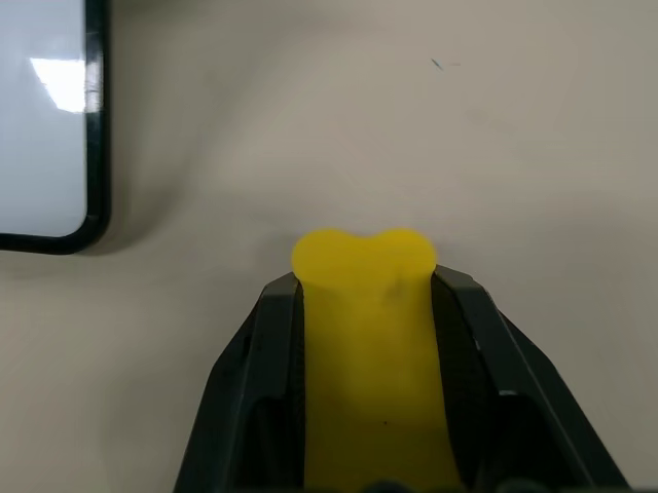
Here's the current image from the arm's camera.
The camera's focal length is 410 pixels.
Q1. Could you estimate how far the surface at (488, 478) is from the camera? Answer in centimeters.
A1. 6.7

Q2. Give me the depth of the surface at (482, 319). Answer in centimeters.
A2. 7.1

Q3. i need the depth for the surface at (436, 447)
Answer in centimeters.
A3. 8.0

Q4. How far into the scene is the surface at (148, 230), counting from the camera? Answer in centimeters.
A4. 10.1

